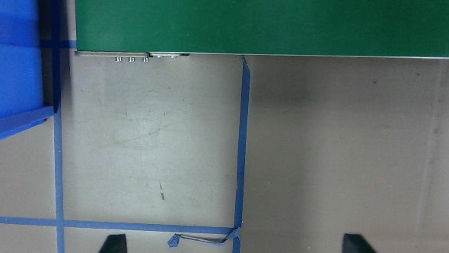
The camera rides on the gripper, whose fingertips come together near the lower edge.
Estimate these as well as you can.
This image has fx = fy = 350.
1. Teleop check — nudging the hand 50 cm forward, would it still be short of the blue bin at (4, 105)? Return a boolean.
false
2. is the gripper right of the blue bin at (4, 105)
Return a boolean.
true
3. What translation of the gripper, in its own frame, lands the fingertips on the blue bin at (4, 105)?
left by 22.5 cm, then up by 4.3 cm, then forward by 20.7 cm
